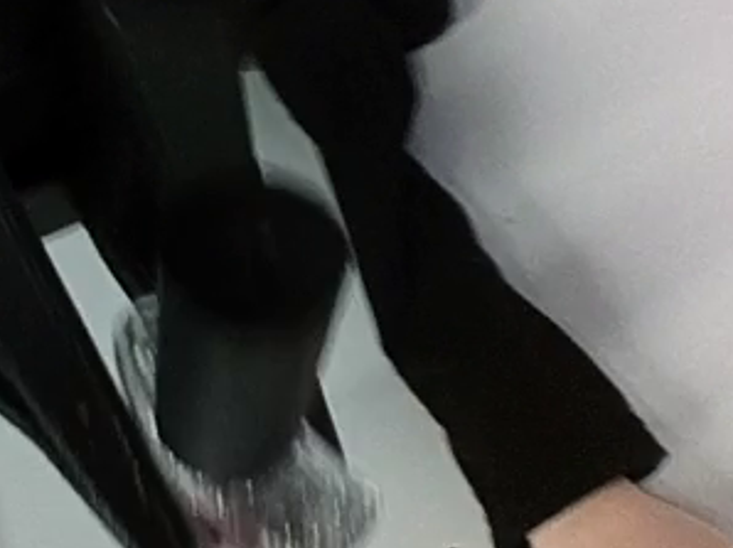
I'm checking: the spot at pixel (685, 131) further than 33 centimeters from the camera? Yes.
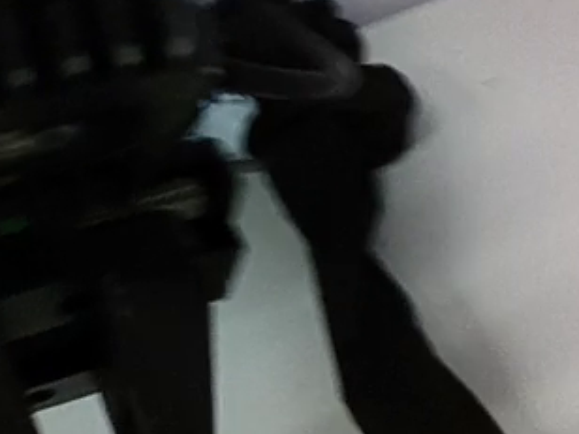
I'm checking: the spot at pixel (437, 53) further than 40 centimeters from the camera? Yes.
